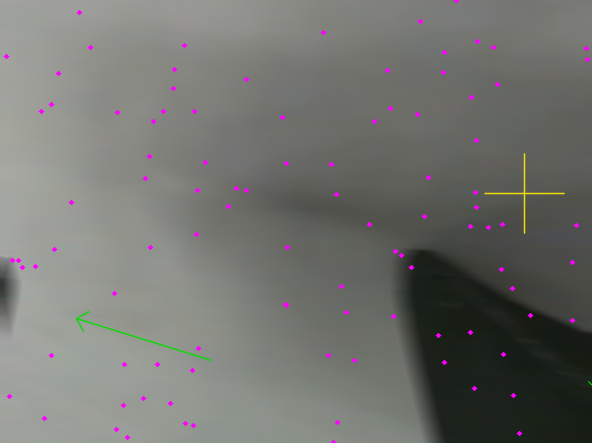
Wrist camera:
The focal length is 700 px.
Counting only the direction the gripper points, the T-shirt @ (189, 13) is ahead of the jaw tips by 4.5 cm.
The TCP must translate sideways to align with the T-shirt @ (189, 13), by 0.2 cm to the left.
